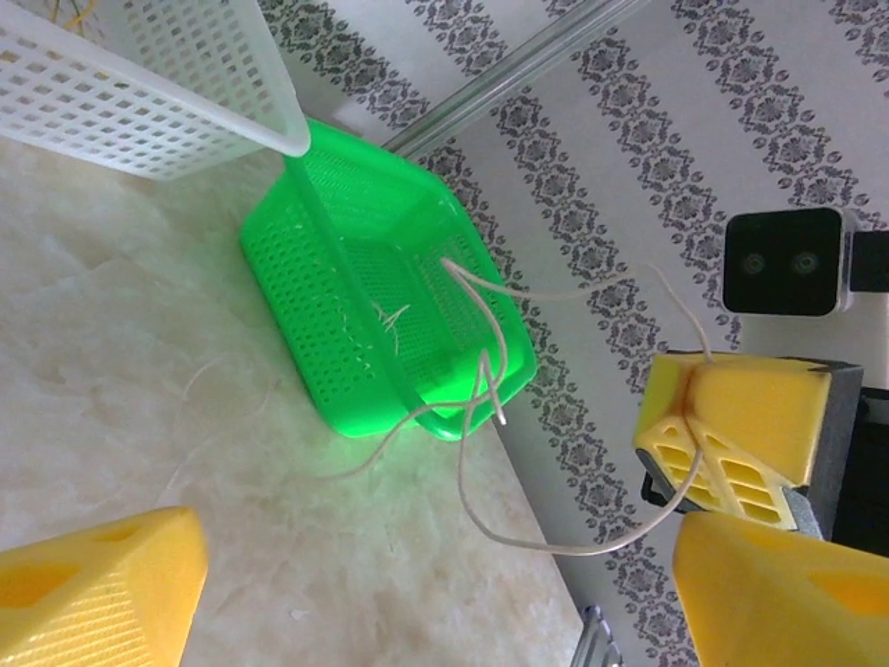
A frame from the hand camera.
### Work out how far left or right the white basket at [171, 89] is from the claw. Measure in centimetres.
left by 13.0

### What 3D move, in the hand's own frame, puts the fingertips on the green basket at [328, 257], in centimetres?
left by 7.5, down by 4.2, forward by 28.8

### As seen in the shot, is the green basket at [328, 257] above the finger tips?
yes

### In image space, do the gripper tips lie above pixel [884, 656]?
yes

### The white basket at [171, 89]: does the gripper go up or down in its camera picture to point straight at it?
up

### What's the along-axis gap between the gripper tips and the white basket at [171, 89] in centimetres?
21.7

